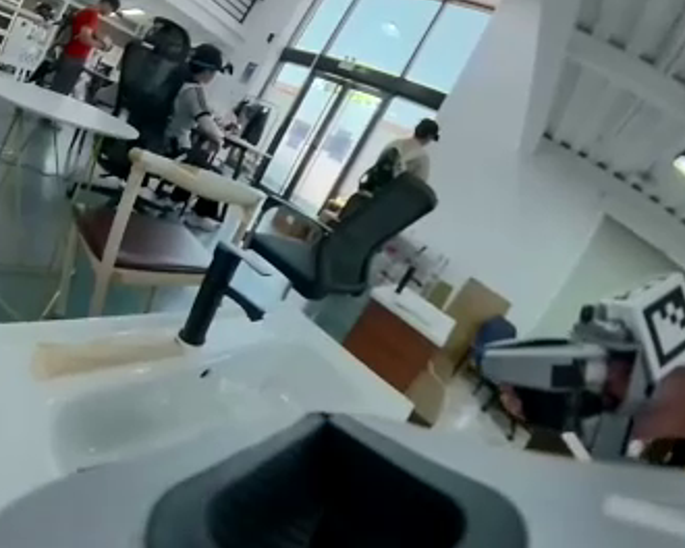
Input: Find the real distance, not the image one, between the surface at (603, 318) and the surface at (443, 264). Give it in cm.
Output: 359 cm
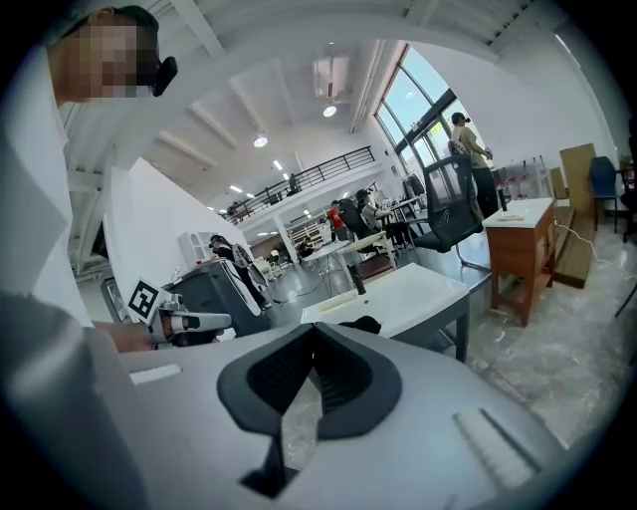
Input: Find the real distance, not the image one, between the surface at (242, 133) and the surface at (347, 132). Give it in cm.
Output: 450 cm
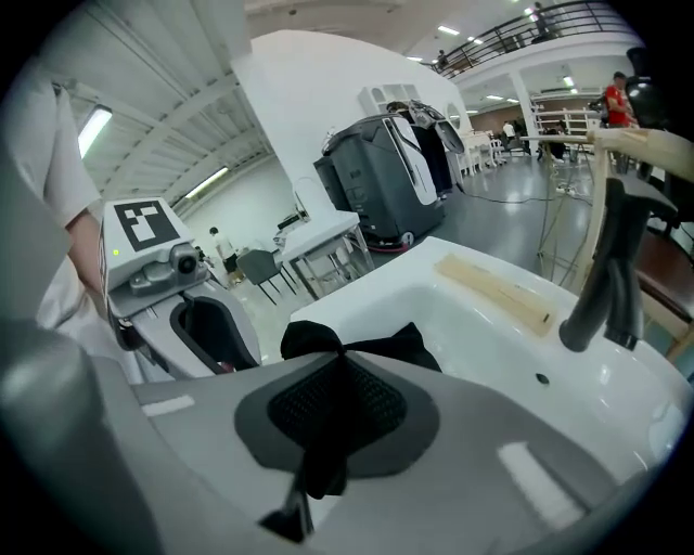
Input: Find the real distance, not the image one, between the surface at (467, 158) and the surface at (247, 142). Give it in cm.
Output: 473 cm
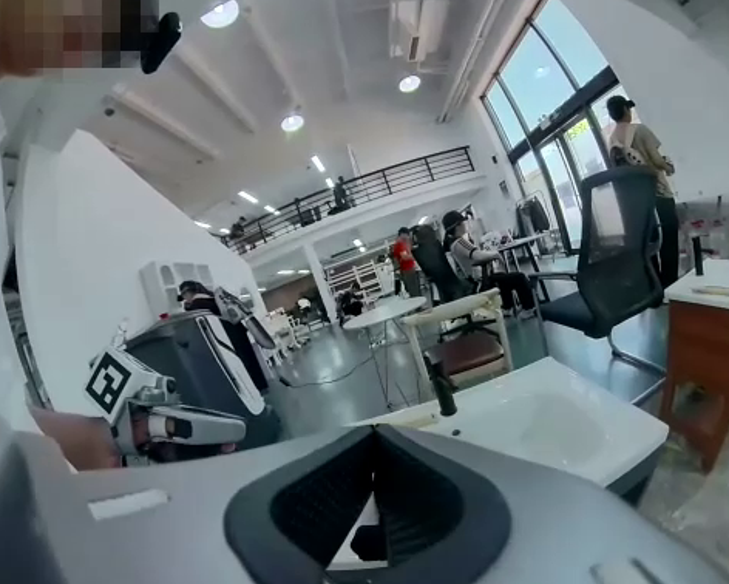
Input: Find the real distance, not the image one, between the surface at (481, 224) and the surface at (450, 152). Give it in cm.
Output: 225 cm
